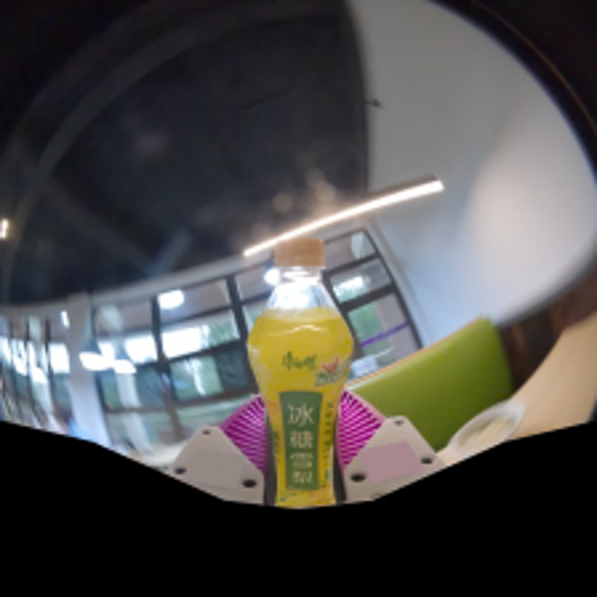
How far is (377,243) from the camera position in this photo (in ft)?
11.582

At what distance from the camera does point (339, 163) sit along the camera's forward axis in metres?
2.524

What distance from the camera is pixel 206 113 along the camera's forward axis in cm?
148.6

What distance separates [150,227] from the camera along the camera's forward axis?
2.491 meters

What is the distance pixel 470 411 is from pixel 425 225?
5.997ft

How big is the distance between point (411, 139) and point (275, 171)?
5.116ft

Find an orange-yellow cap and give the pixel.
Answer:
[299,257]

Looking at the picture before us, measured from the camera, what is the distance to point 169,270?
3.286 m

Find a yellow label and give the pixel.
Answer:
(302, 374)

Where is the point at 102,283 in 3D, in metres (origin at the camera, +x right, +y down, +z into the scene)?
(-3.385, -0.229, 2.877)

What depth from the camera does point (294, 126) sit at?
6.317 ft

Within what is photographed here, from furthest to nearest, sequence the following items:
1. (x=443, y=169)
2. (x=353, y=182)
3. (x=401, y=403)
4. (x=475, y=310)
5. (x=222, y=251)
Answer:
(x=222, y=251)
(x=353, y=182)
(x=475, y=310)
(x=443, y=169)
(x=401, y=403)

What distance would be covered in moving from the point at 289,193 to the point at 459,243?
210.2 centimetres

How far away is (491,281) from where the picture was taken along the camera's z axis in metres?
1.343

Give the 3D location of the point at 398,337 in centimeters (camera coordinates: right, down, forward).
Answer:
(143.4, 58.2, 315.2)

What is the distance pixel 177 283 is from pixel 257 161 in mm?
2324

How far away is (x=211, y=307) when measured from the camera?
344.1 cm

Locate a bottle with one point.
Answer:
(302, 401)

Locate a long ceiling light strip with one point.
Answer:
(374, 203)

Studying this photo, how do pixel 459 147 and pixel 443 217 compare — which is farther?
pixel 443 217
